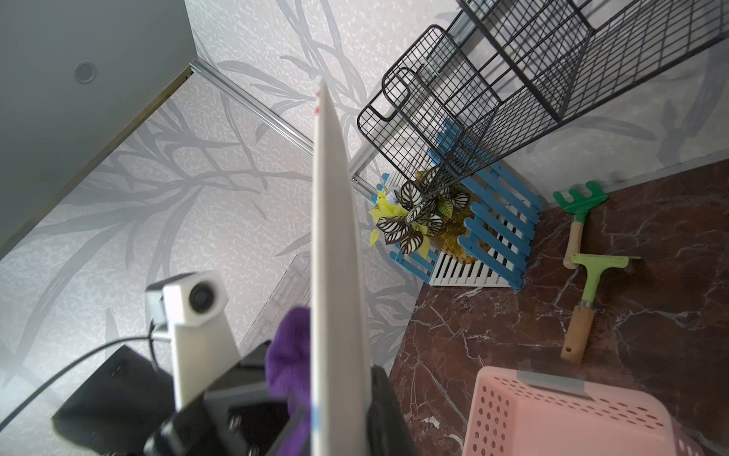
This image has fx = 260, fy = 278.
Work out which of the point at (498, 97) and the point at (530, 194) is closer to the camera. The point at (498, 97).
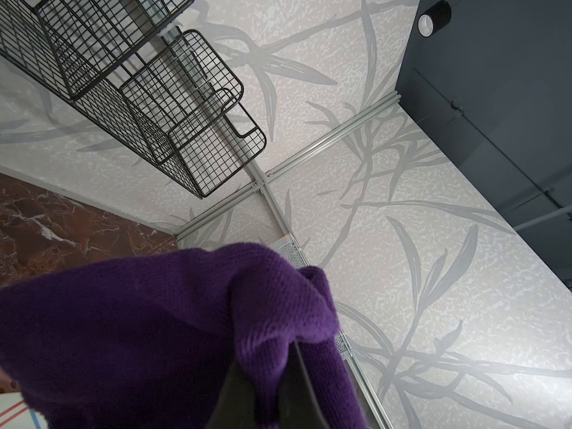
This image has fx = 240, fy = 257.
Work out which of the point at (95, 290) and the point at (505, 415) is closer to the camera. The point at (95, 290).
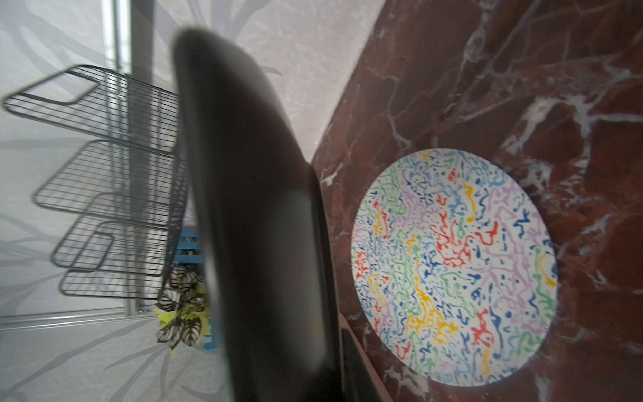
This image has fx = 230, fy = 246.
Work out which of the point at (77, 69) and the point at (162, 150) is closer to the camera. The point at (77, 69).
